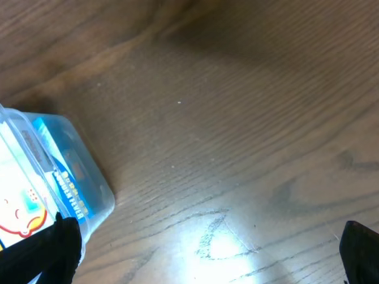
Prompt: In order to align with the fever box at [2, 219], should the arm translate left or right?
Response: Left.

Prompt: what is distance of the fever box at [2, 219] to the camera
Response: Approximately 235mm.

